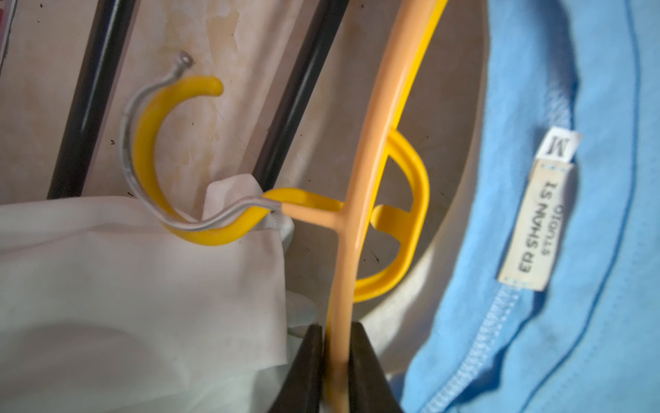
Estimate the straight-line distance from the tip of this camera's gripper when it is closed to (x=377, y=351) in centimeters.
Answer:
2.0

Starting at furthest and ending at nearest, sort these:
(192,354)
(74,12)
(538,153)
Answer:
(74,12)
(192,354)
(538,153)

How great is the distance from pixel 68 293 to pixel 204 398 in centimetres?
10.5

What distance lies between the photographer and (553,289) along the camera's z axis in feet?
0.268

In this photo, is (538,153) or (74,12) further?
(74,12)

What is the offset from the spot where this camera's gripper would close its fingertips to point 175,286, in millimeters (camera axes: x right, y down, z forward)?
(-98, -3, 48)

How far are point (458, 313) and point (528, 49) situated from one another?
0.088 meters

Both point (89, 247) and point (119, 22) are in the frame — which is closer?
point (89, 247)

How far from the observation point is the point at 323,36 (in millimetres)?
162

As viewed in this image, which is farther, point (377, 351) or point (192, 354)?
point (192, 354)

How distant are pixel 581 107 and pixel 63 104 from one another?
1.235 ft

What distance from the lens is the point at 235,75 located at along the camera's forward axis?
202 millimetres

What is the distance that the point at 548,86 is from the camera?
74mm

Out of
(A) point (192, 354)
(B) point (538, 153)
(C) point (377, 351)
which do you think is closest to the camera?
(B) point (538, 153)

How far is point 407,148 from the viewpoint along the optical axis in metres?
0.078

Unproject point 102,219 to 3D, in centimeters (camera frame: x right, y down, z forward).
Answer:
(-13.4, 0.8, 13.4)

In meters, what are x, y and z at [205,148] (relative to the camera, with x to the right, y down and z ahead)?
(-0.117, -0.048, 0.211)

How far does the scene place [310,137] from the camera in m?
0.199

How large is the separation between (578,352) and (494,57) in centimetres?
10.0

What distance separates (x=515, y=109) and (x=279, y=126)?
13.8cm

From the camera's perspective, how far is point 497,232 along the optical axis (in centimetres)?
8.3

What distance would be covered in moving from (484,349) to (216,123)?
234 millimetres

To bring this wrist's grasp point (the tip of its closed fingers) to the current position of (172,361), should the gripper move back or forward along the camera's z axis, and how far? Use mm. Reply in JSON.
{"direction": "forward", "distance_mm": 57}

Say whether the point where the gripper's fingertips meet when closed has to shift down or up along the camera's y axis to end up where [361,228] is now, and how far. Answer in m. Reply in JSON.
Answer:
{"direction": "up", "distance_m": 0.044}

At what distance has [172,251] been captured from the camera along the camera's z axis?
0.140 m

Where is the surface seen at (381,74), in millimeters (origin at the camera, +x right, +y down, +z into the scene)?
(13, -33, 63)

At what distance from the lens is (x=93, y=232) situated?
0.430 ft
